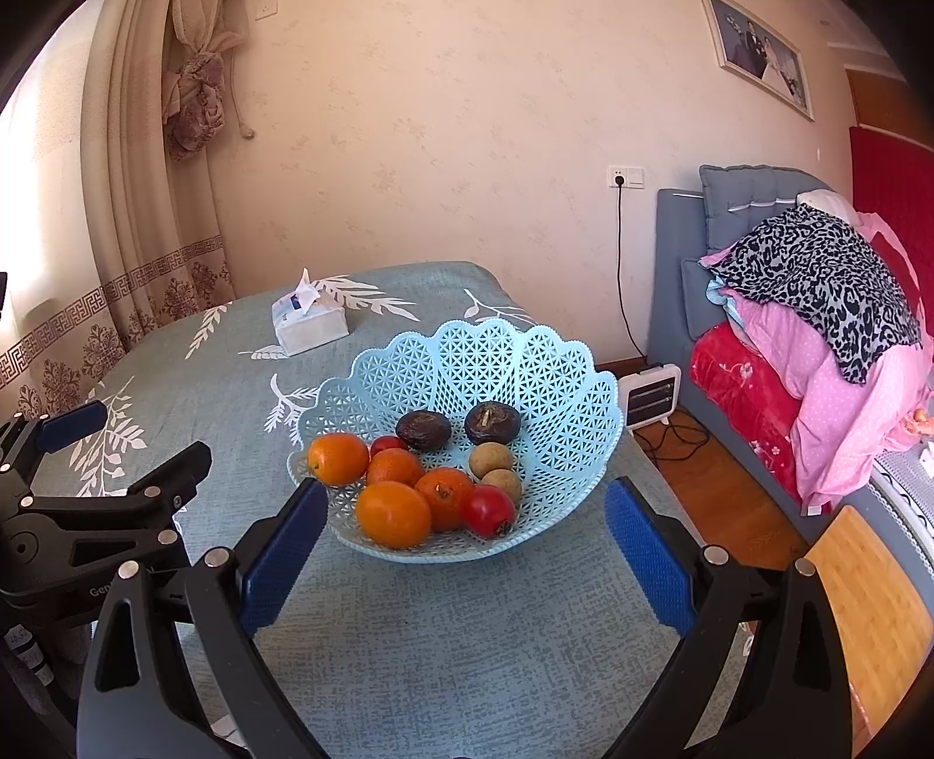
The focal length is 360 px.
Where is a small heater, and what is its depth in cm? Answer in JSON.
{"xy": [647, 393], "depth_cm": 122.1}
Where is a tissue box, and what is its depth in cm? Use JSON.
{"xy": [299, 330], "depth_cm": 42.3}
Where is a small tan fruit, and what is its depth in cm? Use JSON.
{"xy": [507, 480], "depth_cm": 20.3}
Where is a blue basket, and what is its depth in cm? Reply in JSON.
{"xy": [572, 417], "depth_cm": 24.4}
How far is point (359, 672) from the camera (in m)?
0.13
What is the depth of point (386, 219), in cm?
113.2
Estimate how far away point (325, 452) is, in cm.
20.8
